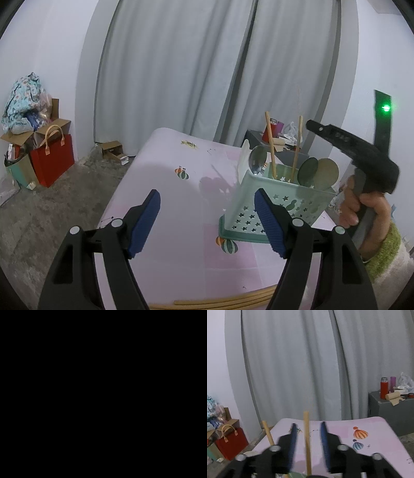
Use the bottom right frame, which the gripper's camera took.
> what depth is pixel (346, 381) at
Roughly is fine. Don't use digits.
One hundred eight centimetres
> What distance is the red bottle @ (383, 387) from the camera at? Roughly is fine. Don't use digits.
Ninety-three centimetres
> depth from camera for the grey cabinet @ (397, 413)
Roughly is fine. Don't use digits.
Eighty-four centimetres
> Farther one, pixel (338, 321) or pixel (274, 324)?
Pixel (274, 324)
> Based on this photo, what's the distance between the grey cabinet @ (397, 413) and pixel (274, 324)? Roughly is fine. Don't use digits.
One hundred fifty-two centimetres
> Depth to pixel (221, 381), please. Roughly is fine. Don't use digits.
One hundred centimetres
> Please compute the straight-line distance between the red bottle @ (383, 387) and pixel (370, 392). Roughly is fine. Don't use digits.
Twenty-five centimetres
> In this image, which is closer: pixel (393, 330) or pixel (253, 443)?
Pixel (393, 330)
